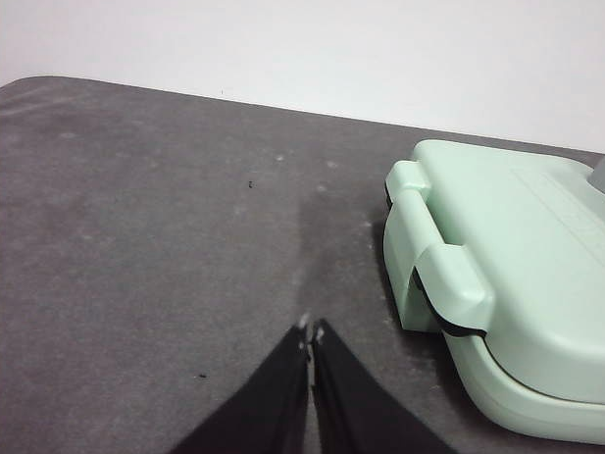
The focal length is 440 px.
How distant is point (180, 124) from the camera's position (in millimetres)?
590

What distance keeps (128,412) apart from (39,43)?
2.061ft

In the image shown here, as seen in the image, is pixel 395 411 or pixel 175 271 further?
pixel 175 271

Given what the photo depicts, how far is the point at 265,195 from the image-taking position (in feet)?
1.487

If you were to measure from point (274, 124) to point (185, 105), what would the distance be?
133 mm

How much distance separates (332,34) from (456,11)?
0.589 feet

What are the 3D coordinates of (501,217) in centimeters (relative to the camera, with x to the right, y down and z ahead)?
(12.7, -0.6, 28.3)

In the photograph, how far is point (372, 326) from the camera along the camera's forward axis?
0.312 metres

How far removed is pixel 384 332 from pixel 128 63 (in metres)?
0.577

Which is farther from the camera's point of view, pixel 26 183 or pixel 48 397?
pixel 26 183

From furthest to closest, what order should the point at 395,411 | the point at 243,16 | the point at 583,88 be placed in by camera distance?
1. the point at 583,88
2. the point at 243,16
3. the point at 395,411

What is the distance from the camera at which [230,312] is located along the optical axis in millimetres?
304

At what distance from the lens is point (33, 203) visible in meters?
0.381

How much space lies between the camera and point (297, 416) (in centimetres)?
9.5

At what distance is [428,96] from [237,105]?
301 mm

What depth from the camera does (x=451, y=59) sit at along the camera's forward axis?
0.675 metres

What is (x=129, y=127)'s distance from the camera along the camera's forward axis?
0.551 m

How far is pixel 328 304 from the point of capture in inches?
12.78

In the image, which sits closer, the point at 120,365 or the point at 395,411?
the point at 395,411

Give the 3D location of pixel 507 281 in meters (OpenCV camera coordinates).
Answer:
(0.105, 0.028, 0.226)

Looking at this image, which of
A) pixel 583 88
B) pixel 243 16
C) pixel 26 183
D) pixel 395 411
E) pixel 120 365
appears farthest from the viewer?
pixel 583 88

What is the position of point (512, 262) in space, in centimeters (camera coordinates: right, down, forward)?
(11.4, 1.9, 24.0)

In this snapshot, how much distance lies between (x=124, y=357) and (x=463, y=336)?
0.192m
